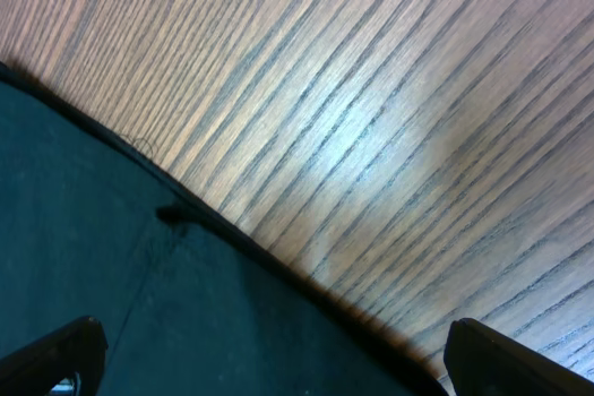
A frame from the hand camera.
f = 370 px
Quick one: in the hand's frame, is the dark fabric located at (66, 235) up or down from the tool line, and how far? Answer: down 30 millimetres
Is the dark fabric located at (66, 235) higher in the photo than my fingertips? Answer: yes
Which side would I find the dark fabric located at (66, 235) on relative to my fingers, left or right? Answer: left
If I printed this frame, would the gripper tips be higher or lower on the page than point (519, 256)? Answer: lower
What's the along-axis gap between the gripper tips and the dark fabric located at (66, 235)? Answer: ~103 millimetres
